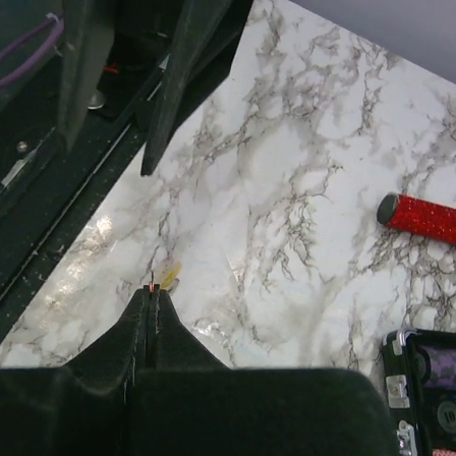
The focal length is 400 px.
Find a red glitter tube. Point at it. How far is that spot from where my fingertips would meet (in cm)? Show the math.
Where the fingertips would meet: at (152, 299), depth ≈ 14.9 cm
Red glitter tube: at (402, 213), depth ≈ 43.7 cm
Ahead = object depth − fingertip depth = 43.7 − 14.9 = 28.8 cm
Right of the fingertips ≈ 26.4 cm
Down from the fingertips ≈ -5.6 cm
Straight-line distance = √(ahead² + right² + down²) = √(28.8² + 26.4² + (-5.6)²) = 39.5 cm
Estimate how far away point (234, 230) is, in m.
0.438
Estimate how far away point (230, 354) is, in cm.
38.5
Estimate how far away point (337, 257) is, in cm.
44.4
